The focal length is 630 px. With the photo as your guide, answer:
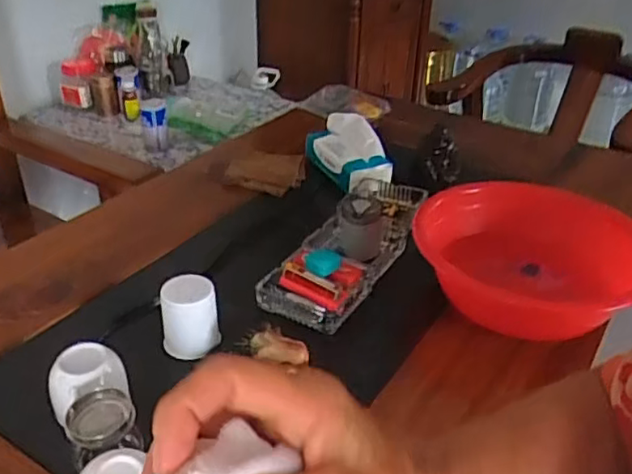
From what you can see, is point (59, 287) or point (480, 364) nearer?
point (480, 364)

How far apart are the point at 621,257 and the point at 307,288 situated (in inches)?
16.89

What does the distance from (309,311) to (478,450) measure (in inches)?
20.12

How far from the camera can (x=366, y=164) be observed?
1093 millimetres

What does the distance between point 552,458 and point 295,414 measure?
16.6 centimetres

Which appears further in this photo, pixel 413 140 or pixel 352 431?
pixel 413 140

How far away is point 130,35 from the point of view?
1.86 m

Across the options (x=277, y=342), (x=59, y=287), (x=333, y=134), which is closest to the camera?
(x=277, y=342)

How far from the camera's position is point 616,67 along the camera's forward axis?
1.91 metres

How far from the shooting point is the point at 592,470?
33.8cm

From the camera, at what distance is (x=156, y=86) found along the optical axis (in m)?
1.83

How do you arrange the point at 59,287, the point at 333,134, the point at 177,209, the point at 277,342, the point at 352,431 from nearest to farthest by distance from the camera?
the point at 352,431
the point at 277,342
the point at 59,287
the point at 177,209
the point at 333,134

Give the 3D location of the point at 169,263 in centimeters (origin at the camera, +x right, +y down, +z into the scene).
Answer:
(-21.0, 3.8, 90.4)

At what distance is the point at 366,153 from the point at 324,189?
0.352 feet

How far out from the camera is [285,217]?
103.8 centimetres

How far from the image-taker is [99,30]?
181.4 cm

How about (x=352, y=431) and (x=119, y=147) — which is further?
(x=119, y=147)

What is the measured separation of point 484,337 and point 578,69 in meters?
1.39

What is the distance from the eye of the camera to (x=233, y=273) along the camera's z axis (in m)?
0.95

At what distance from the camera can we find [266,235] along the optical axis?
101.2cm

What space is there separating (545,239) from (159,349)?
0.54 m

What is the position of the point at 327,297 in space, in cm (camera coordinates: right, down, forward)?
(1.4, 7.6, 79.6)

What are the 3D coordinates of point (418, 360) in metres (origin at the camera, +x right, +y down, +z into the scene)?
(0.119, 0.143, 0.726)
